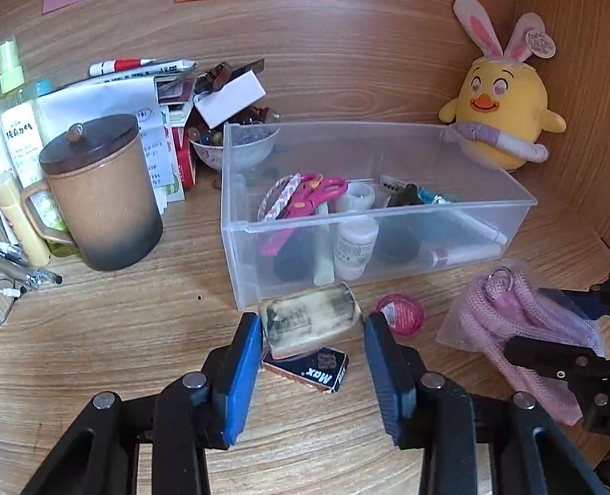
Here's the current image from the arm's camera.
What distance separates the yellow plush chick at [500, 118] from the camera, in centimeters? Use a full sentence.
The range from the camera to the yellow plush chick at [500, 118] is 33.3 centimeters.

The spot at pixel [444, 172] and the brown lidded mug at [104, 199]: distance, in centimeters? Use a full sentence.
Going straight from the spot at pixel [444, 172] to the brown lidded mug at [104, 199] covers 35.6 centimeters.

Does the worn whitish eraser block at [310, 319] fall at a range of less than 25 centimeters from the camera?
Yes

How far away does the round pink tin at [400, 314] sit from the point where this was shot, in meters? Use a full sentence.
From where the picture was taken, the round pink tin at [400, 314] is about 0.211 meters away.

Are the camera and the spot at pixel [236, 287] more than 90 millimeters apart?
Yes

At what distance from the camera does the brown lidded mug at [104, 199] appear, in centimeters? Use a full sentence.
Seen from the camera, the brown lidded mug at [104, 199] lies at a depth of 19.5 centimeters.

